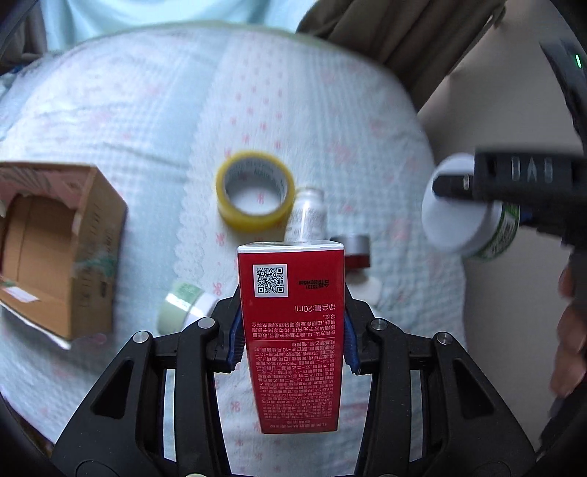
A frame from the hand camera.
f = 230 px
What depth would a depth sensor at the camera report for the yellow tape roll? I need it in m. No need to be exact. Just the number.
0.29
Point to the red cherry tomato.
Not in view
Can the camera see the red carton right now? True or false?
True
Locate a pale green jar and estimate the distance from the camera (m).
x=185, y=304, 0.18 metres
